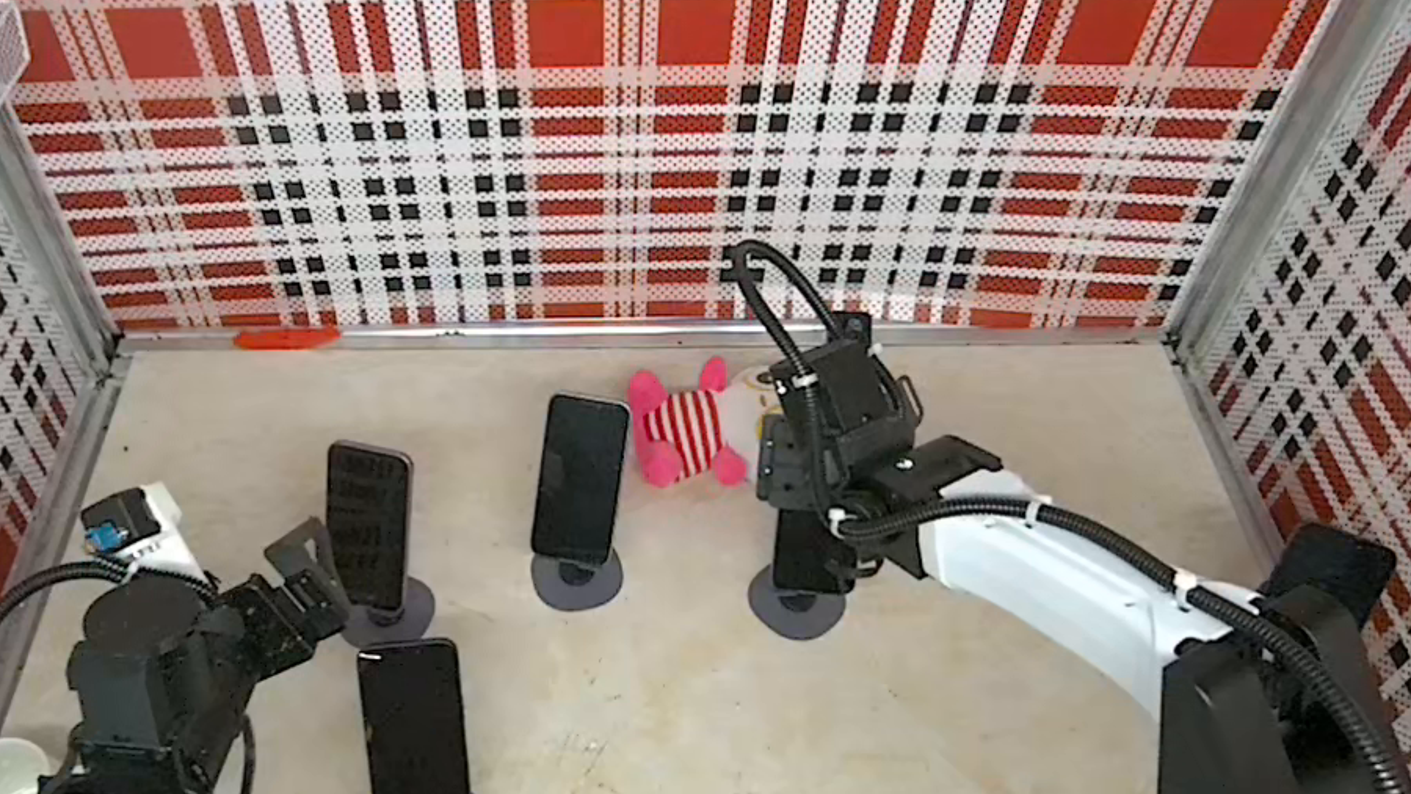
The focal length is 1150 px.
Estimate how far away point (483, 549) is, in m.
1.07
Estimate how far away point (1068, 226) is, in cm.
118.5
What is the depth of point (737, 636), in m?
1.01
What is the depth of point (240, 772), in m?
0.70
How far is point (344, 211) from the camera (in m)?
1.17
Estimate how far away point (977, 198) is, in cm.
116.7
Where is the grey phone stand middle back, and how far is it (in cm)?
(562, 582), 103.8 cm
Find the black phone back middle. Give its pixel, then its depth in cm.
(574, 509), 96.4 cm
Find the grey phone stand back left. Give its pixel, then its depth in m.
(413, 623), 1.013 m
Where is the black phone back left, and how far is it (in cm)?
(370, 488), 92.4 cm
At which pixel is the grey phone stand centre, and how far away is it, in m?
(798, 615), 1.018 m
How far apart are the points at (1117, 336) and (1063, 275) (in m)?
0.10
